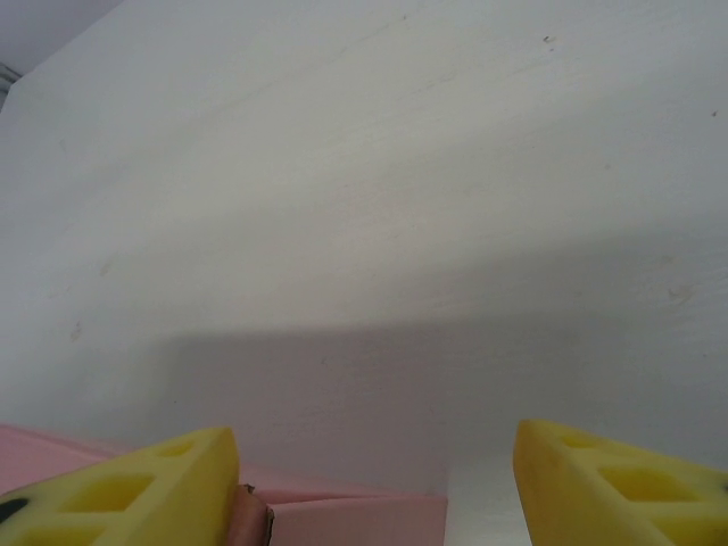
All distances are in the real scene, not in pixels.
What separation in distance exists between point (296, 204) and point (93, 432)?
0.198m

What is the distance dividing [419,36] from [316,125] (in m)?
0.079

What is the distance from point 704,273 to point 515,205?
0.072m

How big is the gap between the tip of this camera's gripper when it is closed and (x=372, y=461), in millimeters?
101

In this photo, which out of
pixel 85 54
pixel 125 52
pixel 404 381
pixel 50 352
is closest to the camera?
pixel 404 381

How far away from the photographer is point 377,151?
0.794 feet

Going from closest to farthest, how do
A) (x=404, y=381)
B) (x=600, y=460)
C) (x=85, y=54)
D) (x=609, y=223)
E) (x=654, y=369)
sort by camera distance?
(x=600, y=460), (x=654, y=369), (x=609, y=223), (x=404, y=381), (x=85, y=54)

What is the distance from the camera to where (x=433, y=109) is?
232 mm

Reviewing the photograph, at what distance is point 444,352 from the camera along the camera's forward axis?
186 millimetres

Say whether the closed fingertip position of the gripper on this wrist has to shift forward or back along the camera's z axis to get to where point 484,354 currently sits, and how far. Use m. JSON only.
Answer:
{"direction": "forward", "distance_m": 0.083}

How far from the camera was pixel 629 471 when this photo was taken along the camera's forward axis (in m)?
0.071

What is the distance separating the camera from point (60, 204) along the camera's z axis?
0.425 m

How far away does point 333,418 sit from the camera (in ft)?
0.658

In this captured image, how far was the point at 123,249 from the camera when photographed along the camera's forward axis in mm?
339

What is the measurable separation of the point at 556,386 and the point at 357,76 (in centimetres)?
20.9

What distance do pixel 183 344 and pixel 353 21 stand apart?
0.769 feet

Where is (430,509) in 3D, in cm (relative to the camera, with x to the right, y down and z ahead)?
(2.3, 8.4, 15.8)

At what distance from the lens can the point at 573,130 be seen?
18.9 centimetres

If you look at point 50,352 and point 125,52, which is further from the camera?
point 125,52

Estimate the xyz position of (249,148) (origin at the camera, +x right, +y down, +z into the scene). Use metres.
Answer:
(-0.079, -0.085, 0.301)

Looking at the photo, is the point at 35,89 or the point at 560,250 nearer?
the point at 560,250

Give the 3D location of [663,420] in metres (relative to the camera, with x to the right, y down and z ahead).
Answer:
(0.096, 0.047, 0.141)

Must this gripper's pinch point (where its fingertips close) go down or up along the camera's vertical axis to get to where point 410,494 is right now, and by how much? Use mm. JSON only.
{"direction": "down", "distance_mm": 51}

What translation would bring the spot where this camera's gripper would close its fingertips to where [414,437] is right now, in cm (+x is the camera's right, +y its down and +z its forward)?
(1.9, 3.1, 8.6)

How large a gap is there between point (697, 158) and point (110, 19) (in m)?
0.627

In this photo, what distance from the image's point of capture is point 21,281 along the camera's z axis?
1.352 ft
